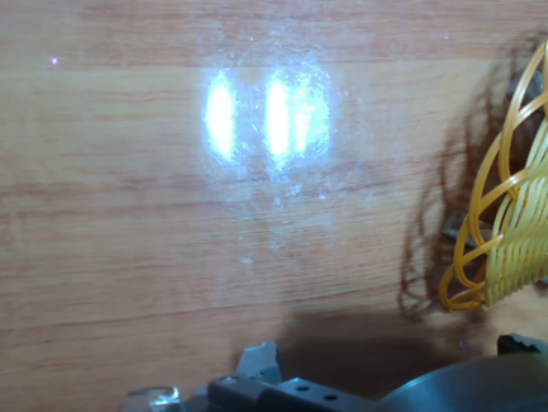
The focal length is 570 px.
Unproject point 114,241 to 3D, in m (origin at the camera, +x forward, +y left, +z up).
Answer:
(0.429, 0.119, -0.026)

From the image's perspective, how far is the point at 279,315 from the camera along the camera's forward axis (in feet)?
1.396

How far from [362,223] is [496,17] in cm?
17.9

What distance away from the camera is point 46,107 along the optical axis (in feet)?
1.406

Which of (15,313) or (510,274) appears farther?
(15,313)

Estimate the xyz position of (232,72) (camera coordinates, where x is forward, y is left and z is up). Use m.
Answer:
(0.426, 0.031, 0.098)

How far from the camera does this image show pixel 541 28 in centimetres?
41.9

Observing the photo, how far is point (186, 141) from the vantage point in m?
0.427

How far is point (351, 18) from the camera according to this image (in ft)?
1.387

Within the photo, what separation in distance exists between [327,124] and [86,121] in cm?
17.8

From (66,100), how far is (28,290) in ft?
0.471

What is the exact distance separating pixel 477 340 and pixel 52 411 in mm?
321

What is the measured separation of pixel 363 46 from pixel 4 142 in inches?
10.79

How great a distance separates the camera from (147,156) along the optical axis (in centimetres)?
42.8

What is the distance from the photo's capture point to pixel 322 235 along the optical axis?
425 millimetres

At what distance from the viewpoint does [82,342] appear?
430mm

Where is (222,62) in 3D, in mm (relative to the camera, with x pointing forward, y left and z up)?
(426, 38, 105)

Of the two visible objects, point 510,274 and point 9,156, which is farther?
point 9,156

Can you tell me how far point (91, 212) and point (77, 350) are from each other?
0.339 ft

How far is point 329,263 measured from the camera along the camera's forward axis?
1.393 feet
